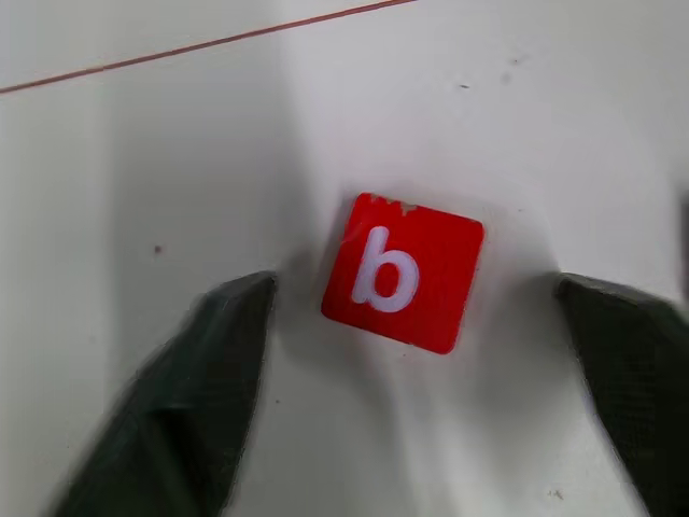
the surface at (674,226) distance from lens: 0.097 m
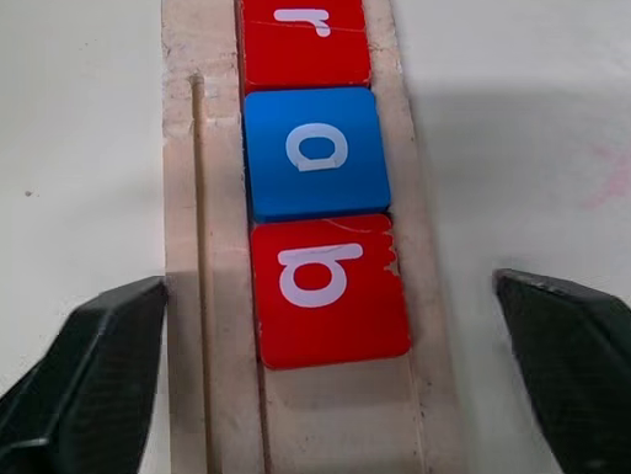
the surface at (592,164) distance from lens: 0.131 m
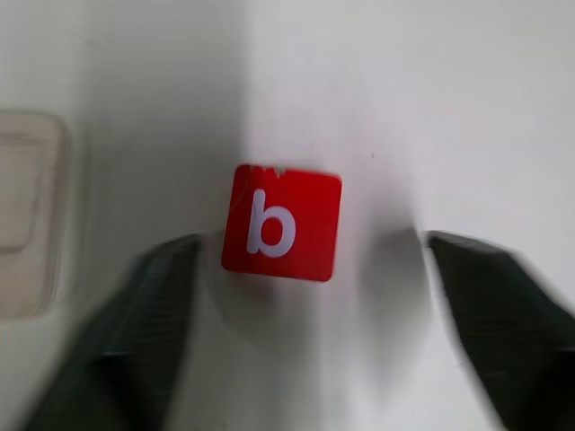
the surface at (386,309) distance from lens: 0.105 m
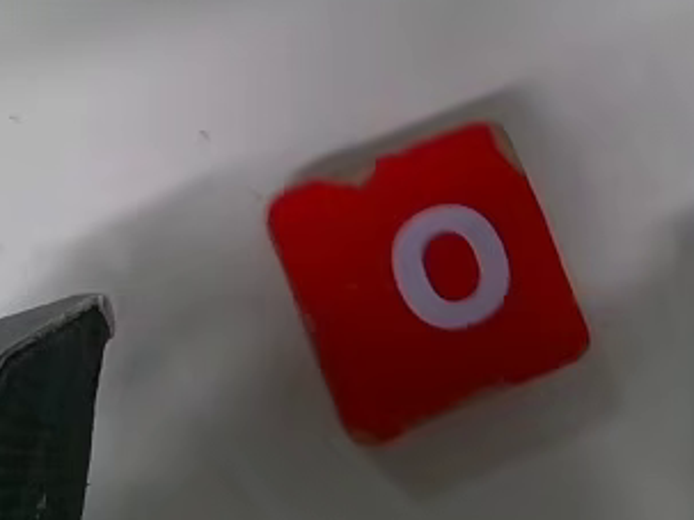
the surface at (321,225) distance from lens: 0.104 m
